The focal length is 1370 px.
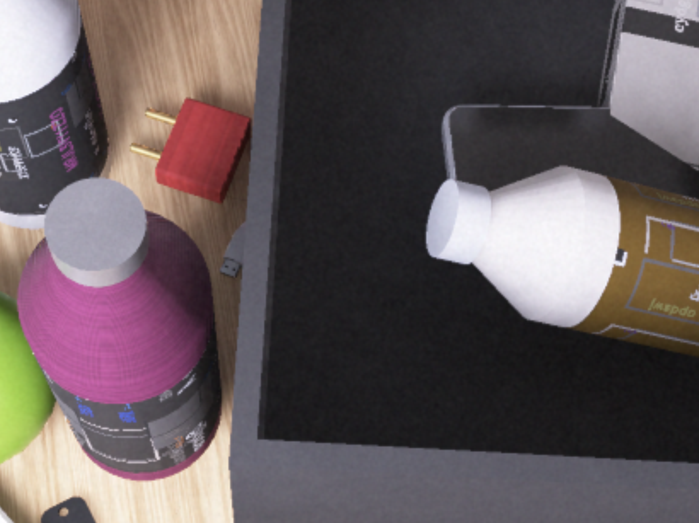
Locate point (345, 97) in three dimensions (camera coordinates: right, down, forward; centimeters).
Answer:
(-0.2, -7.7, 64.5)

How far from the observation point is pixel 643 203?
0.517 metres

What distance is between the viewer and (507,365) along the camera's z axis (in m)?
0.601

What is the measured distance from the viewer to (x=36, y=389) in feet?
1.752

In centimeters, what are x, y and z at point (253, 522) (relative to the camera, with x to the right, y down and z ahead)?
(-3.4, 9.3, 48.9)

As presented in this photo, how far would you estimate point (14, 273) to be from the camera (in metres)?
0.606

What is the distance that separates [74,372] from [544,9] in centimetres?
33.1

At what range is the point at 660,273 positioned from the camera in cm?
51.0

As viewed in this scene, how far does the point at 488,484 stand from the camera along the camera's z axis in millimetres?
419

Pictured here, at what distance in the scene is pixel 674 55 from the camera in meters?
0.619

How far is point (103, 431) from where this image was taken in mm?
504

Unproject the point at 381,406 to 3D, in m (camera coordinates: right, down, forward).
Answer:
(0.013, 0.062, 0.590)

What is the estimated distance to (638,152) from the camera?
0.599m
